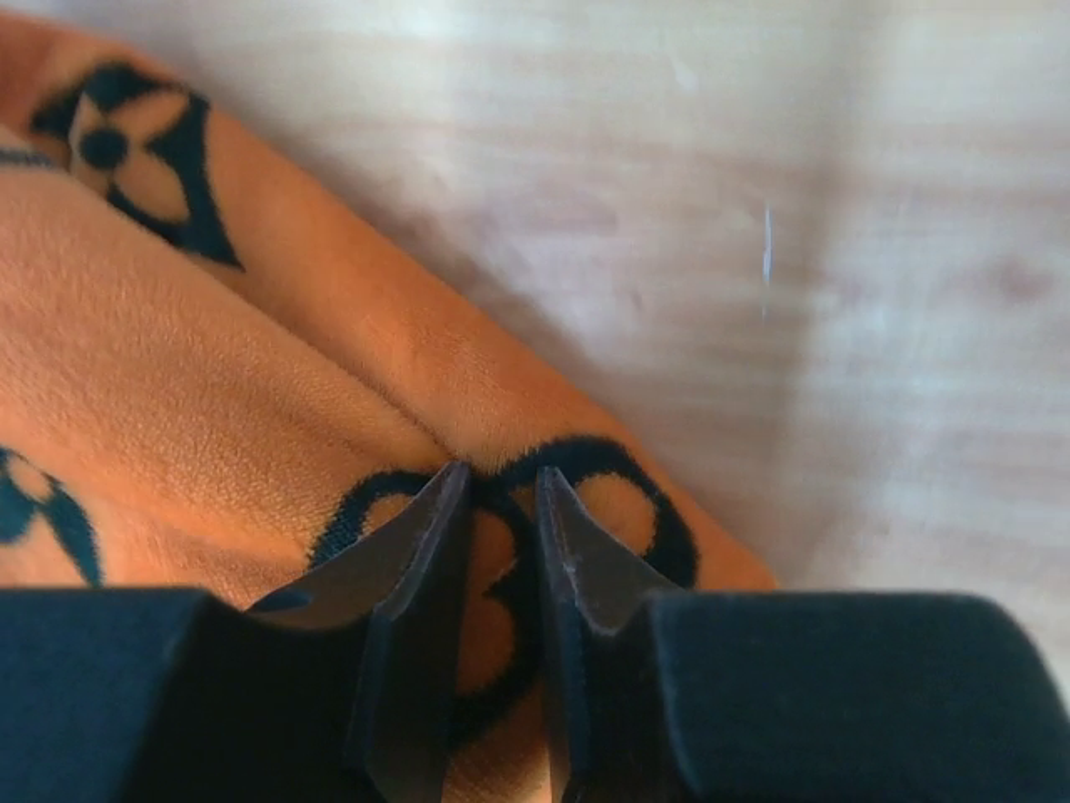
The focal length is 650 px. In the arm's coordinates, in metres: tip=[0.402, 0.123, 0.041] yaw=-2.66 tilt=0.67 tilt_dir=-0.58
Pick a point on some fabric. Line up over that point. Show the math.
Fabric: at (239, 377)
Going straight down, the gripper lands at: (502, 482)
Offset right in the image ≈ -0.051 m
Offset up in the image ≈ 0.026 m
Image right, in the arm's axes = (cos(yaw), sin(yaw)) = (cos(-2.66), sin(-2.66)) = (-0.886, -0.463)
Image up, in the arm's axes = (-sin(yaw), cos(yaw)) = (0.463, -0.886)
Move = offset right * image right + offset up * image up = -0.051 * (-0.886, -0.463) + 0.026 * (0.463, -0.886) = (0.057, 0.001) m
New position = tip + move = (0.402, 0.123) + (0.057, 0.001) = (0.459, 0.124) m
Distance to move = sqrt(0.057^2 + 0.001^2) = 0.057 m
Lined up before the move (within 0.02 m)? 0.057 >= 0.02, so no
